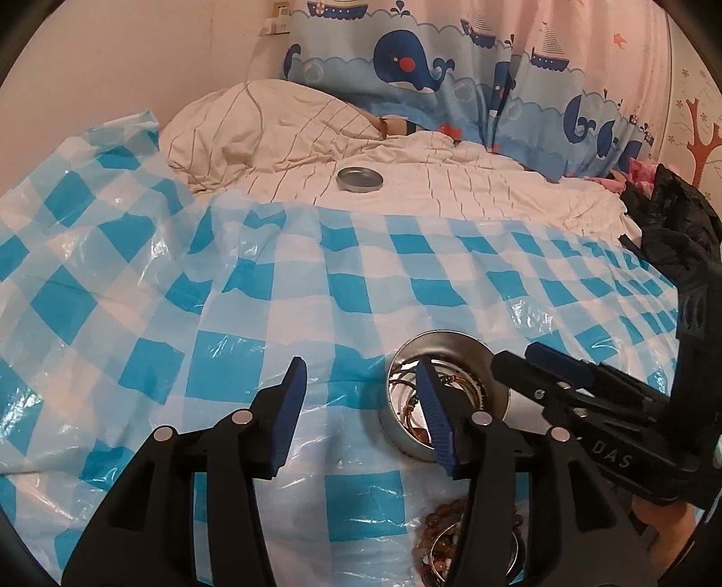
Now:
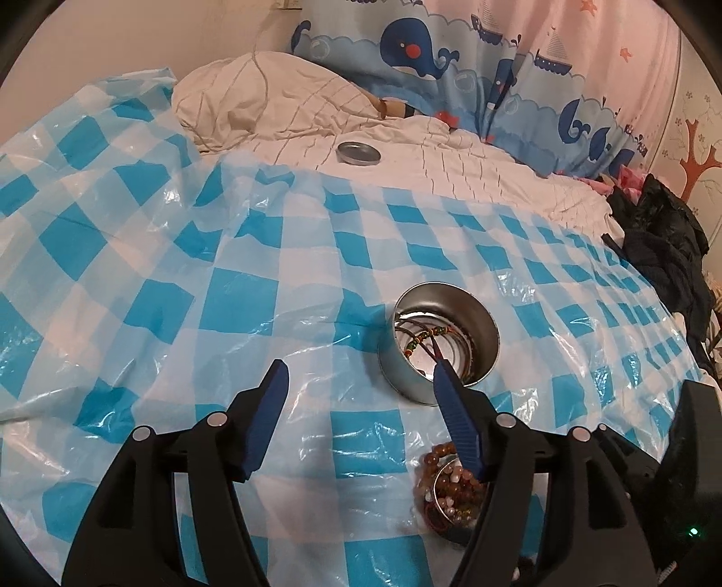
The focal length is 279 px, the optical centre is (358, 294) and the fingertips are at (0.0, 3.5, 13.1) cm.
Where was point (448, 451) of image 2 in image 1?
[451, 510]
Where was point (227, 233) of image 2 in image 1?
[215, 287]
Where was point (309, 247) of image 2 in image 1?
[301, 297]
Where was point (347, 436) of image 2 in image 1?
[342, 500]
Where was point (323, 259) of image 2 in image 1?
[315, 311]
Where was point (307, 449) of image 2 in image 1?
[300, 513]
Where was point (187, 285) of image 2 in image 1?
[178, 343]
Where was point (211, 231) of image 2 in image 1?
[204, 281]
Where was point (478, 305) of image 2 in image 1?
[486, 349]
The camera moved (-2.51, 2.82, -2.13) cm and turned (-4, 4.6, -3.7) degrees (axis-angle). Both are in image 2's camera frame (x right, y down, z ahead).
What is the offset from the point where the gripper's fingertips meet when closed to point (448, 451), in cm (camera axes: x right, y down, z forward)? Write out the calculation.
Same point in image 1: (451, 510)
Lens distortion: too large to triangulate
Depth ≈ 18.9 cm
Right of the camera ≈ 7.2 cm
Down from the camera ≈ 12.5 cm
Offset = (right, down, depth) - fingertips = (7.2, 12.5, 18.9) - (0.0, 3.5, 13.1) = (7.2, 9.0, 5.8) cm
Would closing now pinch that exact spot? no
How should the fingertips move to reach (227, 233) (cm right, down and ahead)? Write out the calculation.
Same point in image 1: (215, 287)
Lens distortion: noticeable, but triangulation still works here
Corrected for the turn = (215, 287) rotated by (4, -4.6, 3.7) degrees = (186, 256)
Shift in x = 186 - 227 = -41 px
Pixels from centre = 186 - 358 = -172 px
Depth = (focal length · move right - pixels from centre · move ahead) / shift = (279 · (-2.51) - (-172) · (-2.13)) / (-41) = (-700.29 - 366.36) / (-41) = -1066.65 / (-41) = 26.0 cm
Right of the camera ≈ -13.5 cm
Down from the camera ≈ -6.3 cm
Offset = (right, down, depth) - fingertips = (-13.5, -6.3, 26.0) - (0.0, 3.5, 13.1) = (-13.5, -9.8, 12.9) cm
Would closing now pinch that exact spot? no
